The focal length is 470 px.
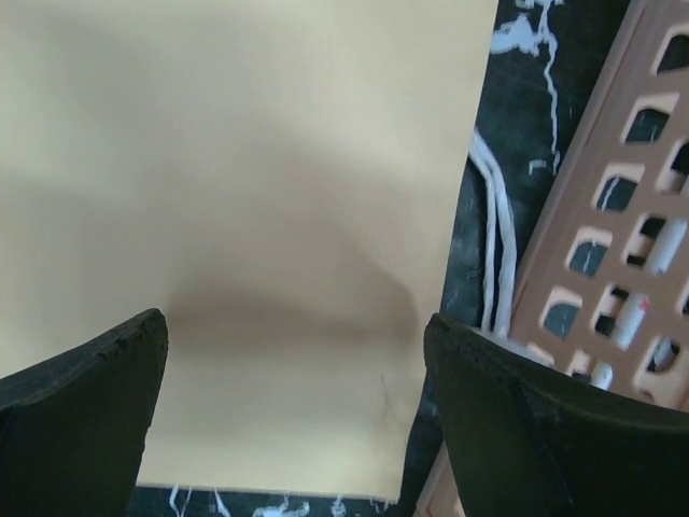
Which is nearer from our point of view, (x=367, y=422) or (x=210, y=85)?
(x=210, y=85)

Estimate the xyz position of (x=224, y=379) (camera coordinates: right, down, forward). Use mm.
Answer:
(-44, 44, 166)

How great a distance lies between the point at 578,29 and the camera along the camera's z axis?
15.4cm

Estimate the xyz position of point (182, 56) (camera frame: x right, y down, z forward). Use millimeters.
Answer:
(-50, -62, 139)

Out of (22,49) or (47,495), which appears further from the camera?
(22,49)

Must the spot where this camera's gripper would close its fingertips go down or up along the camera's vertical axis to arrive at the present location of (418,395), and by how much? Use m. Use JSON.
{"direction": "down", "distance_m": 0.031}

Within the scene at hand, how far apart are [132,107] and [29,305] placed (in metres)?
0.078

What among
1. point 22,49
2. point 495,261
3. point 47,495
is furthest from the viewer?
point 495,261

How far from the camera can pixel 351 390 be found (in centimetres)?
17.1

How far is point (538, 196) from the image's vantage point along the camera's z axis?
165 mm

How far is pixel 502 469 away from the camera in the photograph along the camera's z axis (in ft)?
0.308

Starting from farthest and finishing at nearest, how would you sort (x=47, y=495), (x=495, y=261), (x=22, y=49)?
(x=495, y=261) → (x=22, y=49) → (x=47, y=495)

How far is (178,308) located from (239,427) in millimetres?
51

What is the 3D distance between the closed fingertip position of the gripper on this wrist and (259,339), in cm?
2.4

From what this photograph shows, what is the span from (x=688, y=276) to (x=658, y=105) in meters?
0.054

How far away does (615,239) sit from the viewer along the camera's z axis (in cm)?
13.4

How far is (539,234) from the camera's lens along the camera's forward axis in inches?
6.45

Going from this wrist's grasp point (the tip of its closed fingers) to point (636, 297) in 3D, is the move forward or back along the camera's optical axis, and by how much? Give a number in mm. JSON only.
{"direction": "back", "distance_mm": 25}

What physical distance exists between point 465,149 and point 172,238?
101 mm

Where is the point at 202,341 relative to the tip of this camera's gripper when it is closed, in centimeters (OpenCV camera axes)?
(-3.4, 1.1, 1.4)

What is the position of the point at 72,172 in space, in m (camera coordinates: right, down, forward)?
(-0.088, -0.028, 0.143)

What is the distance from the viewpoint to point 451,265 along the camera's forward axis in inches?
6.57

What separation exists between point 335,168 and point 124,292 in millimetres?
84

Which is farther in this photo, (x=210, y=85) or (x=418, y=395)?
(x=418, y=395)

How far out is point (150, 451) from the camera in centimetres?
17.0

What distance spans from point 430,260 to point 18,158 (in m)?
0.140

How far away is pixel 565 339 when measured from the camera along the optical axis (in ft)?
0.461
